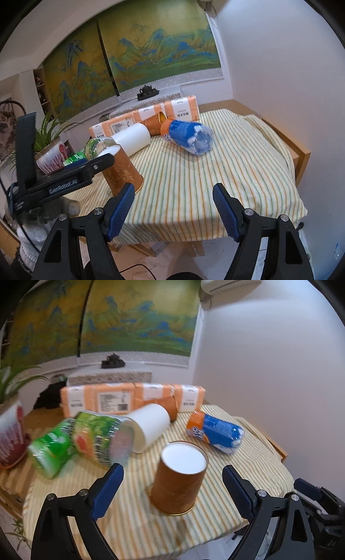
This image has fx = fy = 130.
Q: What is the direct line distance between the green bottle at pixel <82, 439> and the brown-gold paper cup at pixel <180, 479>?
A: My estimate is 15.5 centimeters.
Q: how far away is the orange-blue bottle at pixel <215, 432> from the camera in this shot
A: The orange-blue bottle at pixel <215, 432> sits about 26.7 centimeters away.
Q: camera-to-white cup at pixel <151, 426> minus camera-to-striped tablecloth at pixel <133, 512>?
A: The white cup at pixel <151, 426> sits 8.7 centimeters further back.
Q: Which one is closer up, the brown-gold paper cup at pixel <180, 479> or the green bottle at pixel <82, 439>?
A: The brown-gold paper cup is the nearer one.
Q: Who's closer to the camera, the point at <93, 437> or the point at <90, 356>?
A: Looks like the point at <93, 437>.
